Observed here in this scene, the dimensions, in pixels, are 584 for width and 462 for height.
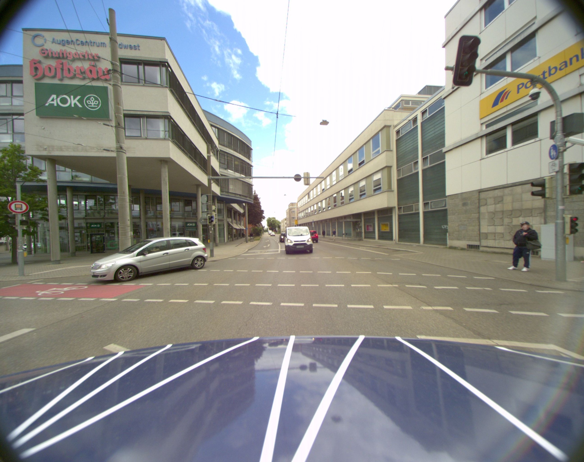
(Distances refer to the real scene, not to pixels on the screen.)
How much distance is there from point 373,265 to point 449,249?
7.57m

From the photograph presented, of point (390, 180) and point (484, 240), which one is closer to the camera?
point (484, 240)

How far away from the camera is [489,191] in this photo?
36.0 ft

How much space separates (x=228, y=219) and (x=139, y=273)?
2943cm

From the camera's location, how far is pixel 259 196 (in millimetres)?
54217

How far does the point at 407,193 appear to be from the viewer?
61.2 feet

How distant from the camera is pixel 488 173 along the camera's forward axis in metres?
10.9

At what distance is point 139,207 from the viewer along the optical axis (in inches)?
969

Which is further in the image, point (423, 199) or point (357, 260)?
point (423, 199)

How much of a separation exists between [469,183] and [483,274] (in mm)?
7347

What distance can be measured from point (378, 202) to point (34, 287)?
78.7ft

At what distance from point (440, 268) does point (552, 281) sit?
9.57 feet

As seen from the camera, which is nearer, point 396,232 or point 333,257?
point 333,257

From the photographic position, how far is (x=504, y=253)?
1034 centimetres

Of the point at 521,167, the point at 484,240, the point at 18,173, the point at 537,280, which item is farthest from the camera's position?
the point at 18,173

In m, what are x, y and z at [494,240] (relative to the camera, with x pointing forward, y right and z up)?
(10.77, 10.56, -0.37)

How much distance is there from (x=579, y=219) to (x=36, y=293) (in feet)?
65.0

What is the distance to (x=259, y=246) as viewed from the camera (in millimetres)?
25533

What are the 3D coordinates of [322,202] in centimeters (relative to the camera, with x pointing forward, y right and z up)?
(4394, 619, 650)

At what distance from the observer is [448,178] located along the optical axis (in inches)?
524

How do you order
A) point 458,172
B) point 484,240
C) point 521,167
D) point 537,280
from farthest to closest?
point 458,172 → point 484,240 → point 521,167 → point 537,280

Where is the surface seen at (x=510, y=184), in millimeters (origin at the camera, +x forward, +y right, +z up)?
(9985, 10564, 2386)

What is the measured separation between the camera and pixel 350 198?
30.0 meters
